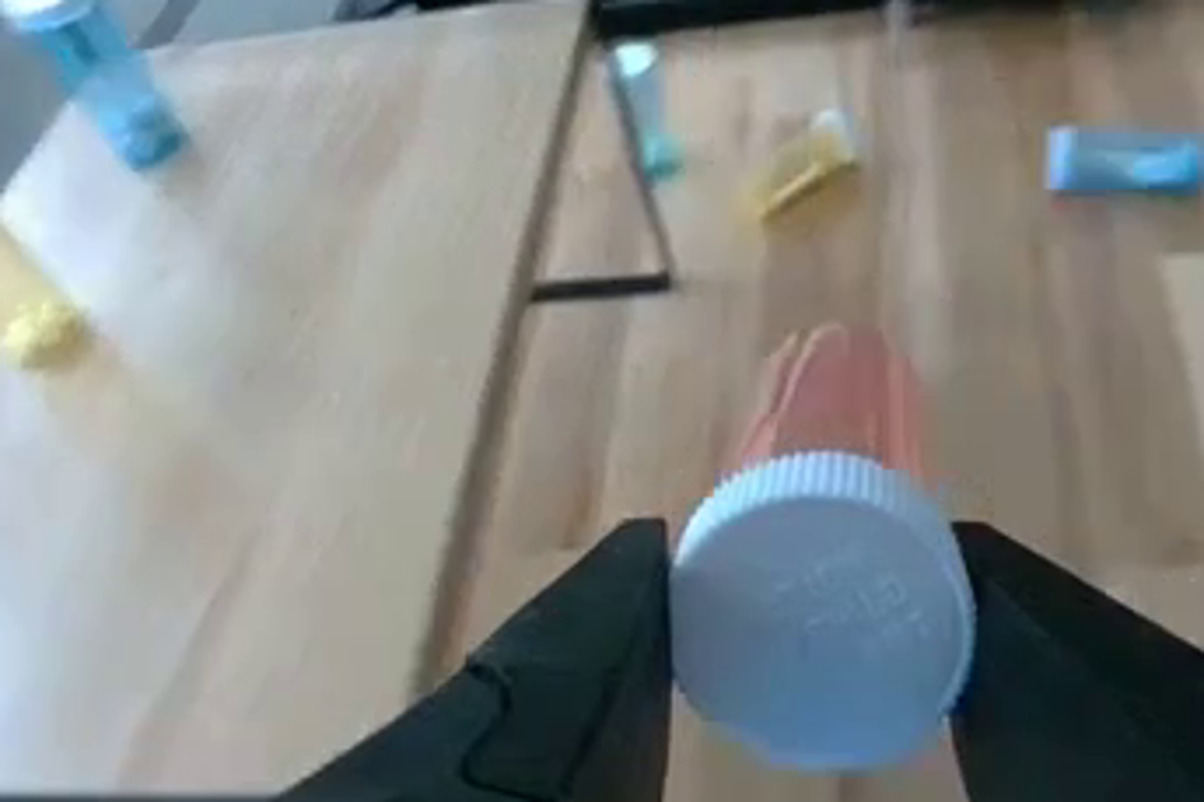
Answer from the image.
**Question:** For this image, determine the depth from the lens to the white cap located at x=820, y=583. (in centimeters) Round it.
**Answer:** Maybe 9 centimeters.

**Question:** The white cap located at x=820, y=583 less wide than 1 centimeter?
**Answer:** no

